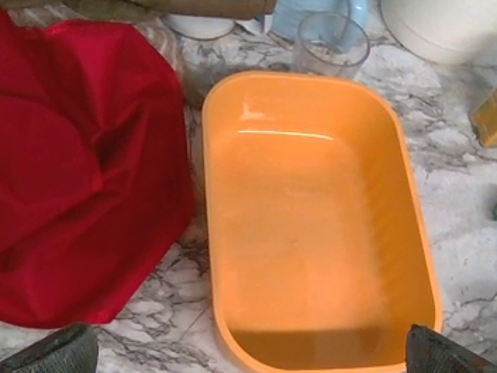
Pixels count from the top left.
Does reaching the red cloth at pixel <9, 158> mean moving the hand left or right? left
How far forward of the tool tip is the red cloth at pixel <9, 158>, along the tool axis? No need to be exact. around 8 in
